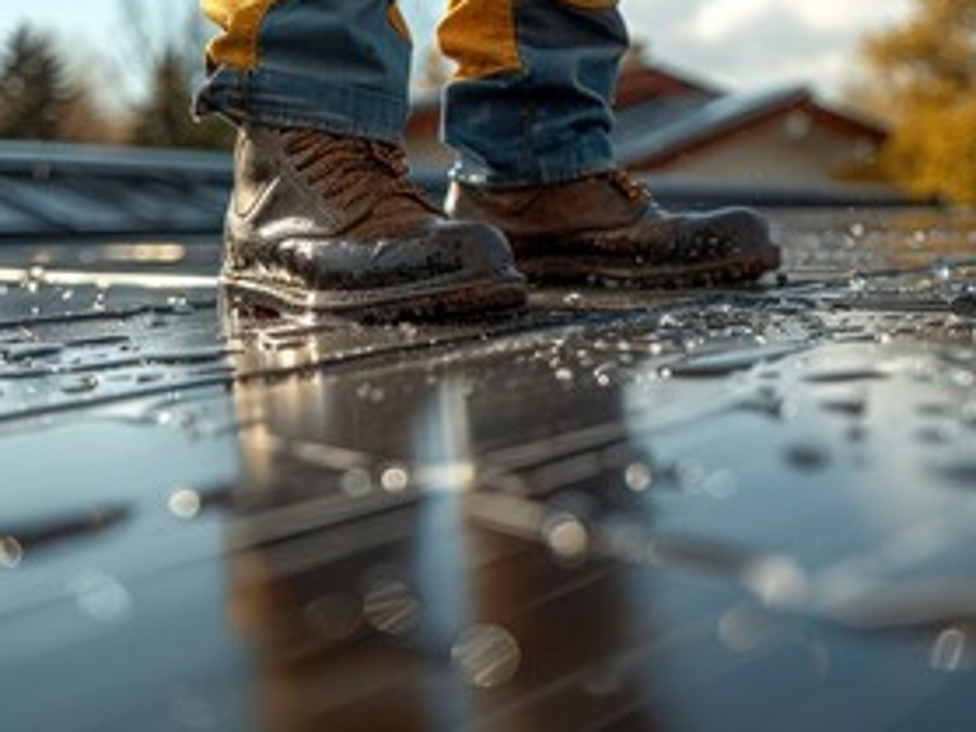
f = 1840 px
Compute the depth of the leather work boot near (617, 232) in camera coordinates. -> about 1.64 m
Compute the depth of the spot at pixel (278, 166) in camera coordinates. -> about 1.53 m
Compute the depth of the jeans cuff near (302, 103) in camera coordinates. -> about 1.53 m
Compute the depth of the boot sole near (376, 299) in camera coordinates. -> about 1.47 m
Compute the depth of the spot at pixel (631, 264) in camera coordinates. -> about 1.63 m
Compute the depth of the spot at pixel (397, 292) in camera coordinates. -> about 1.47 m
What's the distance from my viewpoint to the spot at pixel (271, 99)? -> about 1.53 m
